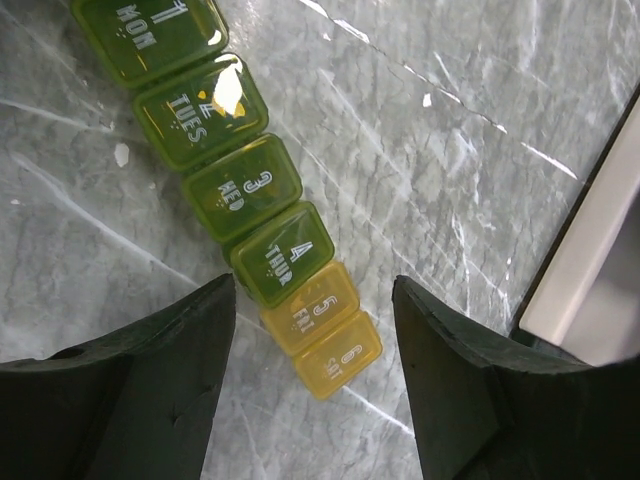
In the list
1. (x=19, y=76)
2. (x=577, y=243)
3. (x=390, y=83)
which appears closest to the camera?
(x=19, y=76)

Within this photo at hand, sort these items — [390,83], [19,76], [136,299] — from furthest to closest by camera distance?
[390,83], [136,299], [19,76]

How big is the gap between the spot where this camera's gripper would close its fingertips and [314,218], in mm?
27

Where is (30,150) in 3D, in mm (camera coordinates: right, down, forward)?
(-102, -30, 133)

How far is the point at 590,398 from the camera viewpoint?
1.71 inches

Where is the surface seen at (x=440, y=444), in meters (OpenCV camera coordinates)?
(0.026, 0.048, 0.090)

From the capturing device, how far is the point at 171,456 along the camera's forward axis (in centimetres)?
9.3

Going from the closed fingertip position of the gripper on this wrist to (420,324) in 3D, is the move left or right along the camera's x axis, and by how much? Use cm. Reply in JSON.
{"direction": "right", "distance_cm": 3.1}

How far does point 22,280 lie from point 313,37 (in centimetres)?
14.7

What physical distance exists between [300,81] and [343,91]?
0.02m

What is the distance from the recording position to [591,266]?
0.25 meters

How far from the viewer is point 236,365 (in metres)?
0.19

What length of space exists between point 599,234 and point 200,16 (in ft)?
0.85

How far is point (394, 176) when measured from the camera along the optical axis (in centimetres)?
20.0

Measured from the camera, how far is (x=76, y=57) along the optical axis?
0.436 feet

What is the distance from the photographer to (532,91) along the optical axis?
22.8 centimetres

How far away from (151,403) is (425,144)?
0.562 feet

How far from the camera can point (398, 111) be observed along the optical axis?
192mm

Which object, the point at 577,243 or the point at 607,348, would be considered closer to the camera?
the point at 577,243

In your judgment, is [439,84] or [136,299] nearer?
[136,299]

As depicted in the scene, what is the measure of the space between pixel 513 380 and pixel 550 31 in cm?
23.9

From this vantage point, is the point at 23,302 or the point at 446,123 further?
the point at 446,123

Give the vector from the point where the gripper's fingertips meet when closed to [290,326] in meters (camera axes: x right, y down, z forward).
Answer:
(-0.010, 0.018, 0.013)

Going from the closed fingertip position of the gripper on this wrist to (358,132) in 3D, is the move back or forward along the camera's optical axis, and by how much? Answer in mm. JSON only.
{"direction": "forward", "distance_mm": 36}

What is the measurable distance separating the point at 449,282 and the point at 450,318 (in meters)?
0.14

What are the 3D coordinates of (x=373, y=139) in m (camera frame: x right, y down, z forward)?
(0.022, -0.047, 0.190)

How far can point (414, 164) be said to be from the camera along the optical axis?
204 mm
